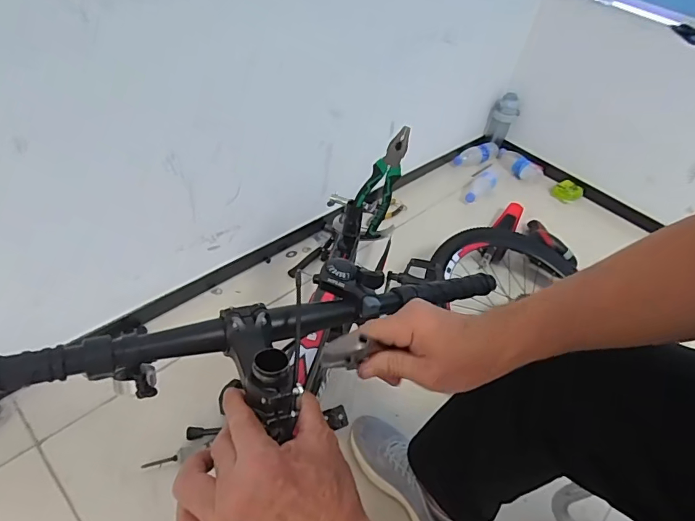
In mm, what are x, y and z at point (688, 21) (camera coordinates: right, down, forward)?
(1019, -713, 1364)

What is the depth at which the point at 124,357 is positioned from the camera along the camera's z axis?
36.0cm

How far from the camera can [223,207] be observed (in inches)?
39.43

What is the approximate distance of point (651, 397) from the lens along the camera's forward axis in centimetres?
46.3

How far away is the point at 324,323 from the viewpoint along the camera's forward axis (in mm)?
443

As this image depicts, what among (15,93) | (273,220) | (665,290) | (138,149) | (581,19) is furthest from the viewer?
(581,19)

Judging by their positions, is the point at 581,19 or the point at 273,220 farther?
the point at 581,19

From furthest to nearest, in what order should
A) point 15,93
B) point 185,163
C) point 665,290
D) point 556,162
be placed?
point 556,162 > point 185,163 > point 15,93 > point 665,290

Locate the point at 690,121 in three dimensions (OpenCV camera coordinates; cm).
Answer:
(109.4, -44.2, 145.4)

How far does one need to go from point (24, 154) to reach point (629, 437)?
0.842 metres

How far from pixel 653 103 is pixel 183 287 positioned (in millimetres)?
1563

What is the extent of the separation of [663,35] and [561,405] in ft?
4.669

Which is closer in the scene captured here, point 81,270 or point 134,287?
point 81,270

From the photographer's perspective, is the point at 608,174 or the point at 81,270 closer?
the point at 81,270

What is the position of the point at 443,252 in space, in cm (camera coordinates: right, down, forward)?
(24.0, -2.1, 114.3)

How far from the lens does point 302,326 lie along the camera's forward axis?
43.0 cm

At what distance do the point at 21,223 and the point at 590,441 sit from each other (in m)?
0.833

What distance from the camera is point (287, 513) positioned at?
30.4 centimetres

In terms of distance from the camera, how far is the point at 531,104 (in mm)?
1701

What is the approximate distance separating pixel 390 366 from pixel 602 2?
1655 mm

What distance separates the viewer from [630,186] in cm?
161.0

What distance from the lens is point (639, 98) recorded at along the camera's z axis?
4.980 feet

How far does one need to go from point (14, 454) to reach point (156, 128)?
2.006ft
